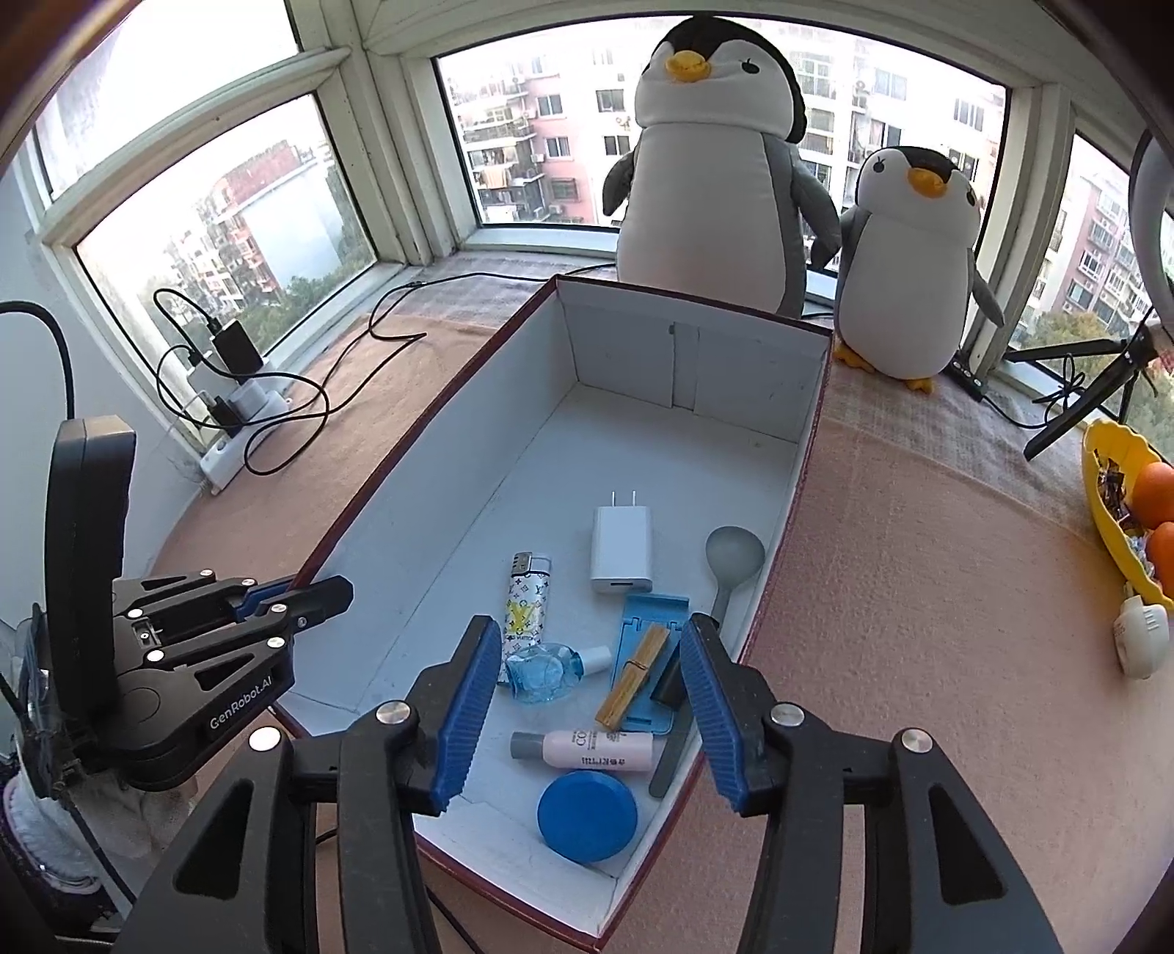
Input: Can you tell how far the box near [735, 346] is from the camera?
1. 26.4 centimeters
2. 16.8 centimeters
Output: 1.
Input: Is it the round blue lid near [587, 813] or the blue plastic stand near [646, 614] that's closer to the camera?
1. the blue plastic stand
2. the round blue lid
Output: 2.
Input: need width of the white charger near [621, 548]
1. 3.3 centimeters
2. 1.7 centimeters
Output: 1.
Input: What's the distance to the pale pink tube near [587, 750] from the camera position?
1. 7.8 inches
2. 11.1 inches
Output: 1.
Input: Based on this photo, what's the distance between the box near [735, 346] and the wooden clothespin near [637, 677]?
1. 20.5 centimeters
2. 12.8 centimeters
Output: 1.
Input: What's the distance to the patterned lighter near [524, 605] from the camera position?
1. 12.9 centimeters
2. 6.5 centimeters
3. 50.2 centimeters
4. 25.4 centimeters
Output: 4.
